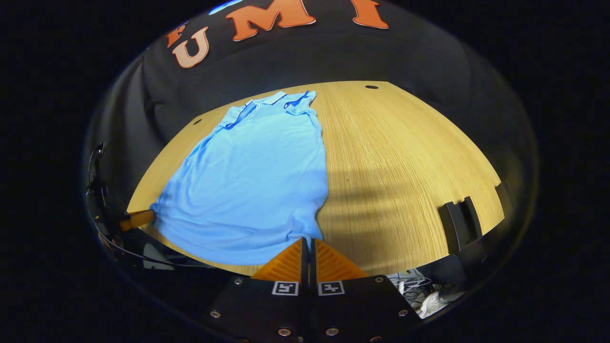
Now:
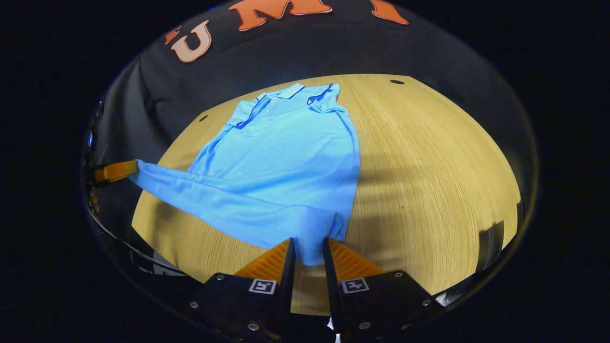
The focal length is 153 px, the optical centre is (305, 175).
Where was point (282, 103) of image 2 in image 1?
[265, 108]
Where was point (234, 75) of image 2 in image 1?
[227, 82]
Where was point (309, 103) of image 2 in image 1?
[285, 107]
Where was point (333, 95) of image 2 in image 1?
[307, 101]
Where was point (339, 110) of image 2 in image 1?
[309, 112]
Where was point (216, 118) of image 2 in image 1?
[209, 121]
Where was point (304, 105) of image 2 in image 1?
[282, 109]
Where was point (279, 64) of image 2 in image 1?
[267, 74]
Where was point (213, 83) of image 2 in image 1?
[207, 89]
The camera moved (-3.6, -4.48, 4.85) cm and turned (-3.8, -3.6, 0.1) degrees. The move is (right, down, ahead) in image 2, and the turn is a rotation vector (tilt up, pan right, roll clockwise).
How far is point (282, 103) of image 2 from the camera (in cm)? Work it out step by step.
Match in image 1: (265, 108)
Lens distortion: too large to triangulate
Depth by eye ≈ 36.1 cm
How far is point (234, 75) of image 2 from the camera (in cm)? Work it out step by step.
Match in image 1: (227, 82)
Lens distortion: too large to triangulate
Depth by eye ≈ 46.4 cm
